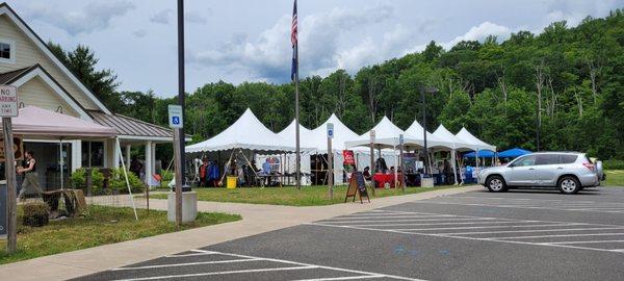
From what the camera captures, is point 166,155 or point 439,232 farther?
point 166,155

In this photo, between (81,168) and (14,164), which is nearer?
(14,164)

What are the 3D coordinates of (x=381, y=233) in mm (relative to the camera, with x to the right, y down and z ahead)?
(1309, 1762, 10500)

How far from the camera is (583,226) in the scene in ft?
37.8

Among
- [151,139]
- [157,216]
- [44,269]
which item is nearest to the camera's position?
[44,269]

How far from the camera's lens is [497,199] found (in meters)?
19.3

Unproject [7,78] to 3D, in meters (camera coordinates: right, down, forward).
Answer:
(-10.98, -2.23, 20.02)

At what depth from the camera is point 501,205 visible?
1669 centimetres

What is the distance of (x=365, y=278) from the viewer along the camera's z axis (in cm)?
668

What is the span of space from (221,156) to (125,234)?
78.9 ft

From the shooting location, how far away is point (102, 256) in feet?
27.3

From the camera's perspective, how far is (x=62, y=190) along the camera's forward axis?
1296 cm

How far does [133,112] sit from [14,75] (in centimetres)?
5295

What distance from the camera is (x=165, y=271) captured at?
725 cm

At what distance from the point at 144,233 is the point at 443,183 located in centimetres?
2382

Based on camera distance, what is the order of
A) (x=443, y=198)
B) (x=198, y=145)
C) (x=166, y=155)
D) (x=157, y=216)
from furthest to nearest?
1. (x=166, y=155)
2. (x=198, y=145)
3. (x=443, y=198)
4. (x=157, y=216)

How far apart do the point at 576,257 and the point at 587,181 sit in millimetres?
15157

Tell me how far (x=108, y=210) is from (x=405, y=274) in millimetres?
10582

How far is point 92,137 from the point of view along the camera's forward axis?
42.8 feet

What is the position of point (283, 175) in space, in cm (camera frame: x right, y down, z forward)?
(-152, 186, 2955)

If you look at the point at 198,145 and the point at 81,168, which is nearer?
the point at 81,168

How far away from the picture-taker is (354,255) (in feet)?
27.0

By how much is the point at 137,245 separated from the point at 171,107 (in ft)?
11.1
